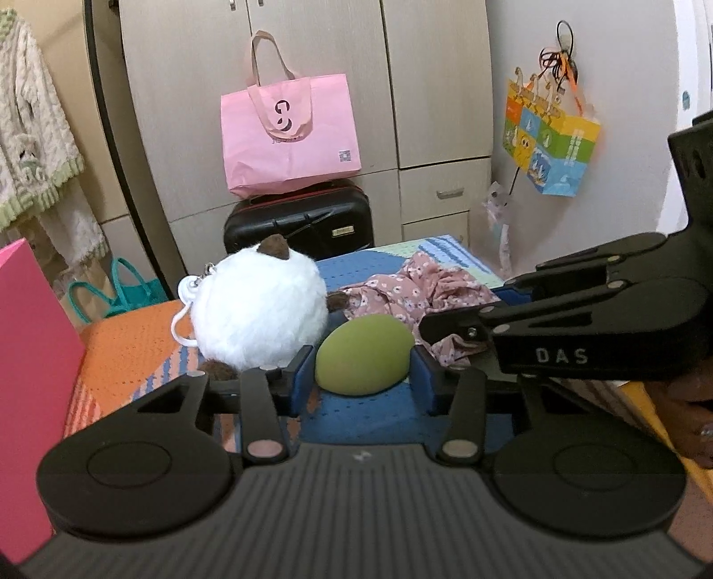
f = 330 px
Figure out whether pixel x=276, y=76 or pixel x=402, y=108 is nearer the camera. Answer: Pixel x=276, y=76
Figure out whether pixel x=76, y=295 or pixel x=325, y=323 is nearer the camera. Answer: Pixel x=325, y=323
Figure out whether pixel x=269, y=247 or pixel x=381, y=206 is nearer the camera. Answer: Pixel x=269, y=247
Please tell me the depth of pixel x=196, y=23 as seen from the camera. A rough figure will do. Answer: 58 centimetres
